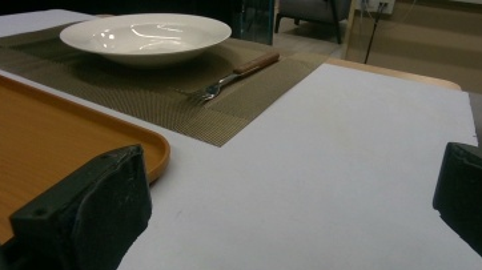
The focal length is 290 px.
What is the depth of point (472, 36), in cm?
120.8
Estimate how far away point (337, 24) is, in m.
3.086
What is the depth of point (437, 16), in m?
1.221
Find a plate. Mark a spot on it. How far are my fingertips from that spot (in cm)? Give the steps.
Where the fingertips would meet: at (294, 176), depth ~ 11.2 cm
Plate: at (145, 35), depth ~ 44.5 cm
Ahead = object depth - fingertip depth = 44.5 - 11.2 = 33.3 cm
Right of the fingertips ~ -20.2 cm
Down from the fingertips ~ -19.9 cm
Straight-line distance = sqrt(ahead**2 + right**2 + down**2) = sqrt(33.3**2 + (-20.2)**2 + (-19.9)**2) = 43.7 cm
